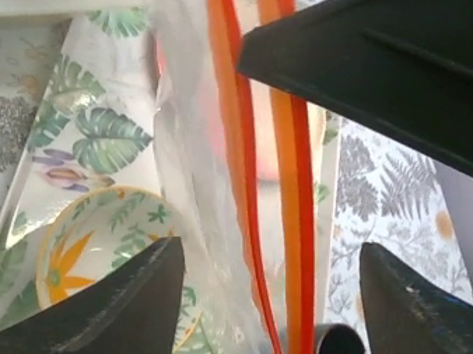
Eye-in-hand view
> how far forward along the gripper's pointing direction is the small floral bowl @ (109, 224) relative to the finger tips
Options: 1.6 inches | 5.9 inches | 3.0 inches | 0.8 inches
5.9 inches
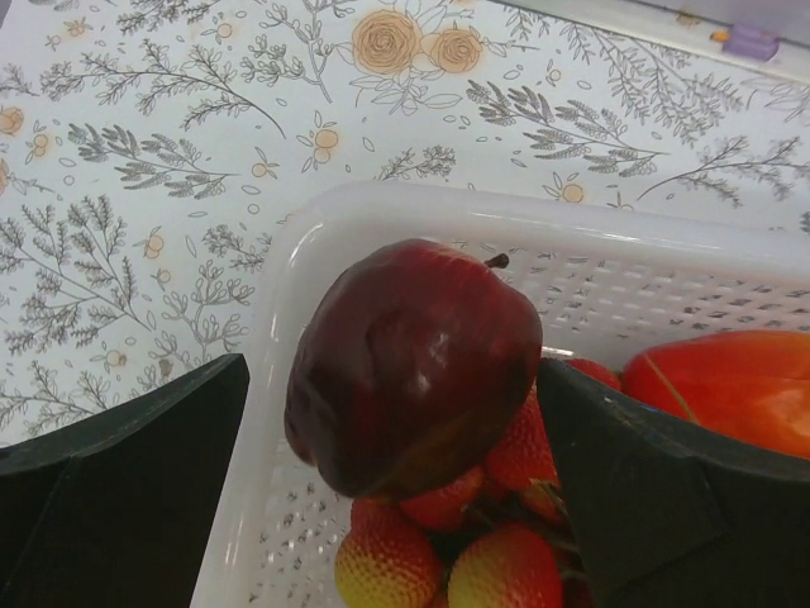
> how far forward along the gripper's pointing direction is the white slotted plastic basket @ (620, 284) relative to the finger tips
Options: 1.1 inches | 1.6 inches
1.6 inches
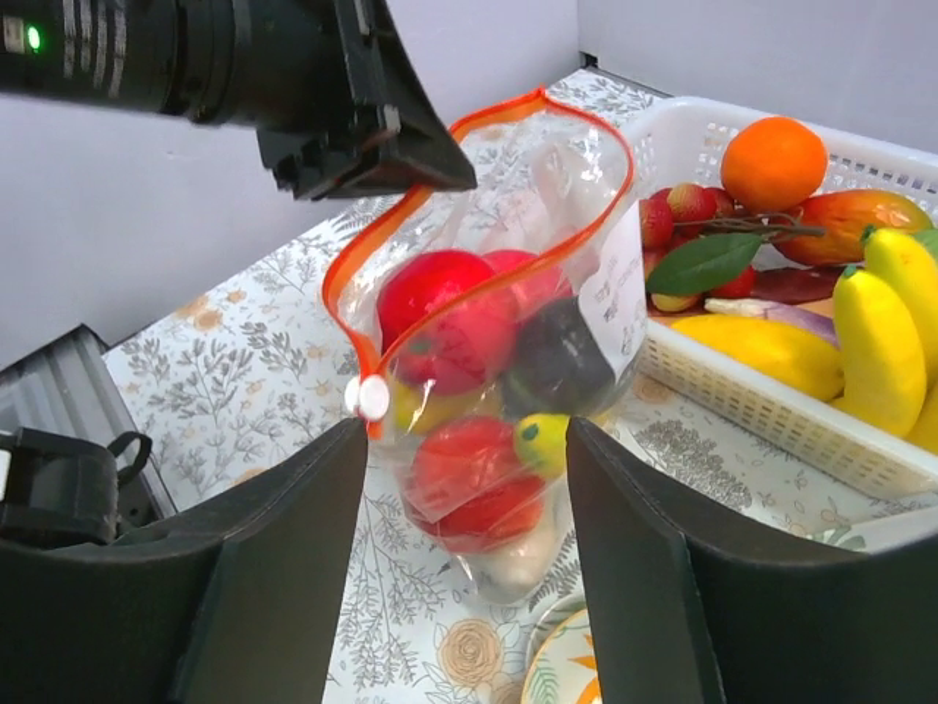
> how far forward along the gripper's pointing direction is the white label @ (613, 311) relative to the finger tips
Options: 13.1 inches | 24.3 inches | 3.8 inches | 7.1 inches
3.8 inches
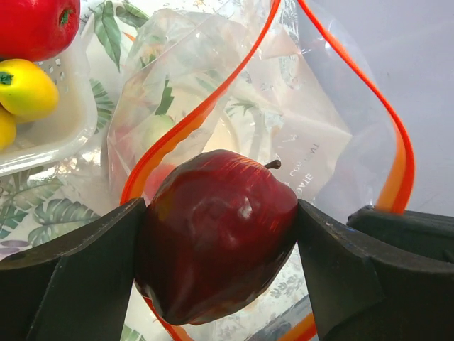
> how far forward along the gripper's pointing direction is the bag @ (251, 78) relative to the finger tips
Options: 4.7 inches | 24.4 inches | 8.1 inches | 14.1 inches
14.1 inches
